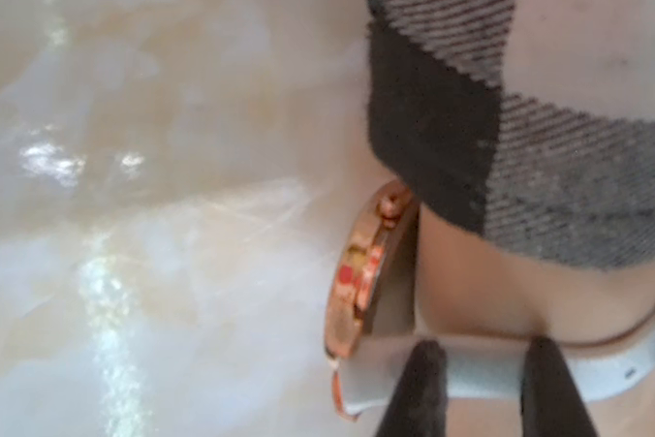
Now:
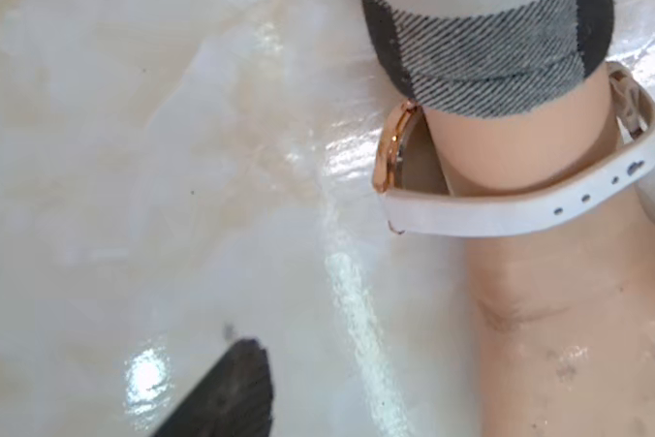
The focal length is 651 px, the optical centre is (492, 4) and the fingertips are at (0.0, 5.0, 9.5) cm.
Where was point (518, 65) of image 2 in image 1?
out of view
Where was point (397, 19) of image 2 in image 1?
[512, 110]
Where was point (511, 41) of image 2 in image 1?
out of view
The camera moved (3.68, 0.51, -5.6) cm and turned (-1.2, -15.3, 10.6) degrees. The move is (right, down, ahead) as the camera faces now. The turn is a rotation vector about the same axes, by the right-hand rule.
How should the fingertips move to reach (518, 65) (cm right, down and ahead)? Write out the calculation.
Match in image 1: out of view, so can't triangulate
Depth by eye ≈ 12.7 cm
Right of the camera = (x − centre x) × depth ÷ focal length = (518 − 492) × 12.7 ÷ 651 = 0.5 cm
Down from the camera = (y − centre y) × depth ÷ focal length = (65 − 4) × 12.7 ÷ 651 = 1.2 cm
From the fingertips = (right, down, depth) − fingertips = (0.5, 1.2, 12.7) − (0.0, 5.0, 9.5) = (0.5, -3.8, 3.2) cm
If I closed now, would that point be between the fingertips? no
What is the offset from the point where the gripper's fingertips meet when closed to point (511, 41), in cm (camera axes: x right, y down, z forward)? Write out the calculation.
Match in image 1: out of view, so can't triangulate
Depth by eye ≈ 12.5 cm
Right of the camera = (x − centre x) × depth ÷ focal length = (511 − 492) × 12.5 ÷ 651 = 0.4 cm
Down from the camera = (y − centre y) × depth ÷ focal length = (41 − 4) × 12.5 ÷ 651 = 0.7 cm
From the fingertips = (right, down, depth) − fingertips = (0.4, 0.7, 12.5) − (0.0, 5.0, 9.5) = (0.4, -4.3, 3.0) cm
If I closed now, would that point be between the fingertips? no
